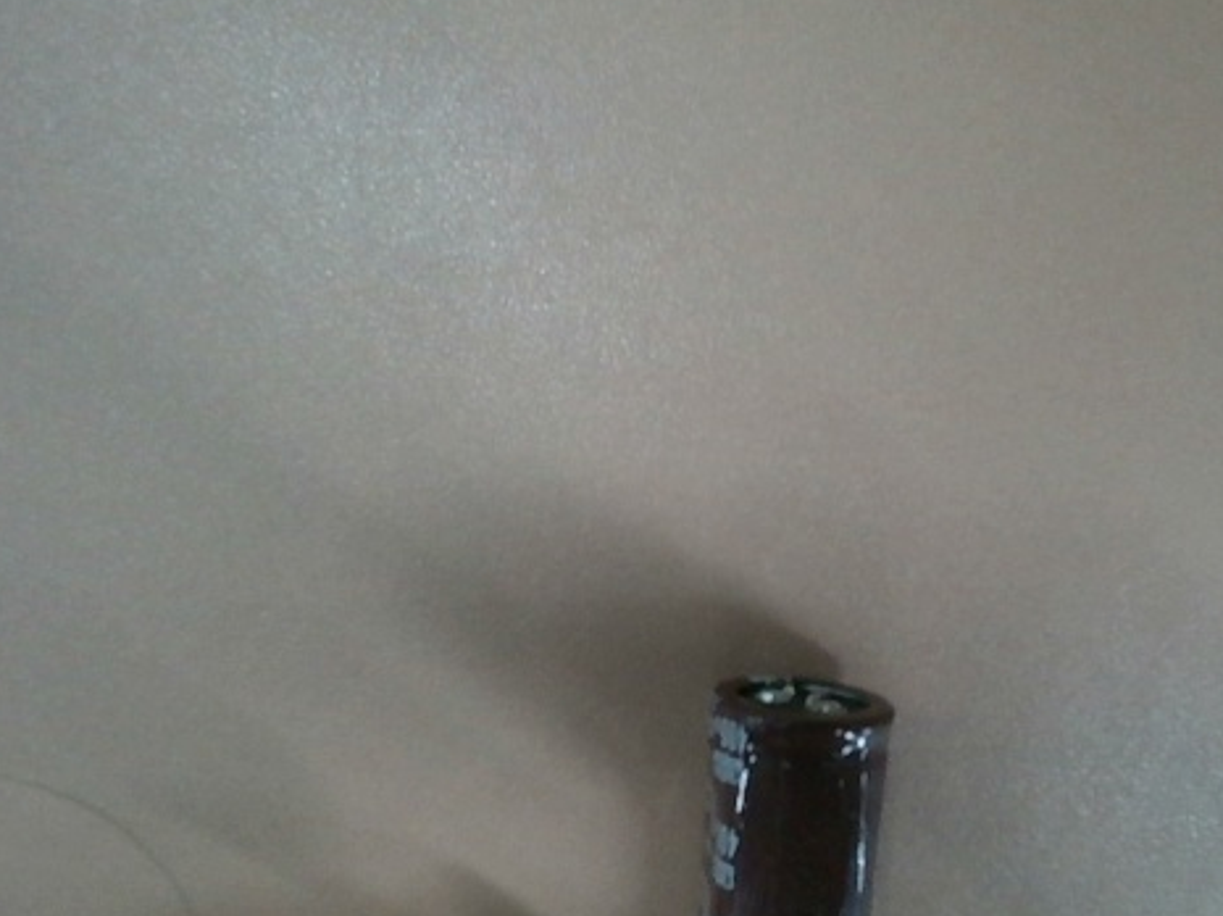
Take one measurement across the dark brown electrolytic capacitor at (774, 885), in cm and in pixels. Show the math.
Physical span ≈ 2.5 cm
Edges: (709, 878), (869, 896)
Span in pixels = √((869 − 709)² + (896 − 878)²) = 161 px
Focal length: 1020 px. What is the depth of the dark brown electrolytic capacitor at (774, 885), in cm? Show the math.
Distance from the camera = focal length × physical span / span in pixels = 1020 × 2.5 / 161 = 15.8 cm
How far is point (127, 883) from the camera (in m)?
0.177
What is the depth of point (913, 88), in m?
0.165
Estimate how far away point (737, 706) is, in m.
0.157
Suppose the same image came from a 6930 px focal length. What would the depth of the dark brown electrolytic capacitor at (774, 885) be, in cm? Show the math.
Distance from the camera = focal length × physical span / span in pixels = 6930 × 2.5 / 161 = 107.6 cm
